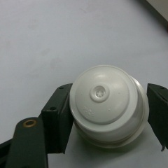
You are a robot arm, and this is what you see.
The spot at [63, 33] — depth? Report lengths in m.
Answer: roughly 0.173 m
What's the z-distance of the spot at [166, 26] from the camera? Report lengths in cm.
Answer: roughly 16.9 cm
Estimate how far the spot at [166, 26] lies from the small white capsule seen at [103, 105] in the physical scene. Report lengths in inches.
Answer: roughly 5.9 in
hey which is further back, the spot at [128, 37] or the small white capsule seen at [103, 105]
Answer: the spot at [128, 37]
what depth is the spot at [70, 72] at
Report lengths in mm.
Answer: roughly 143 mm
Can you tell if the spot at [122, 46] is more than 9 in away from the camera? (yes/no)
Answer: no
